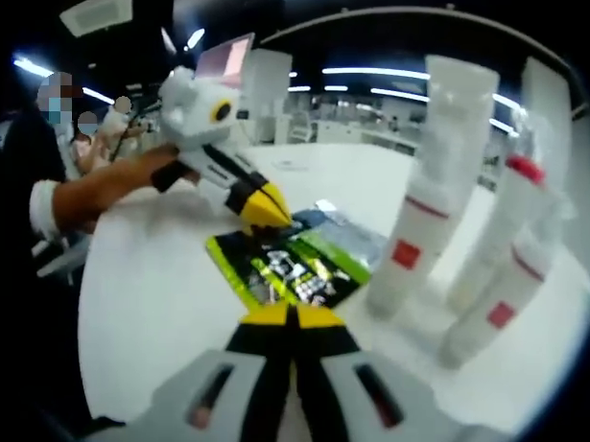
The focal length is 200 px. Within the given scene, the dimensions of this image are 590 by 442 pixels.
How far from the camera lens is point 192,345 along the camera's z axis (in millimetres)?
91

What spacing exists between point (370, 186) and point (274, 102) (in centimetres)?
426.3

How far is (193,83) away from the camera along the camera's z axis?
13.7cm

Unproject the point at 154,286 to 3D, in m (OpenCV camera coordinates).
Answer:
(-0.109, 0.052, 0.123)

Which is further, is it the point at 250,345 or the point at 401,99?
the point at 401,99

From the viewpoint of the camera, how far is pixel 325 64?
12.669 ft

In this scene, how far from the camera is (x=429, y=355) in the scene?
88 mm

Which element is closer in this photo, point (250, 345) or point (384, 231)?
point (250, 345)

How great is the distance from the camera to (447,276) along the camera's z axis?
15.3cm

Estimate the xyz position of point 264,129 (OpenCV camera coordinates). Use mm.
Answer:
(-709, -2102, 4267)

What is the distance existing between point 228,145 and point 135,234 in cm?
15.2

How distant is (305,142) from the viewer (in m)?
3.293

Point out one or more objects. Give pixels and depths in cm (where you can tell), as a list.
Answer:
- tall white tube (426, 191): 8.3 cm
- red-capped bottle (498, 228)
- shorter white bottle (488, 311)

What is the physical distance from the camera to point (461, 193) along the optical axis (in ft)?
0.236

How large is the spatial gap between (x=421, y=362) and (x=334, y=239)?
0.137 metres

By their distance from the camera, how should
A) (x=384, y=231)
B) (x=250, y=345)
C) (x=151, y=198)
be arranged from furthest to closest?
(x=151, y=198) → (x=384, y=231) → (x=250, y=345)

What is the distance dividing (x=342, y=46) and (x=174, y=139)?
468.1cm

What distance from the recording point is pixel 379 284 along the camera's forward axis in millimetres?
118
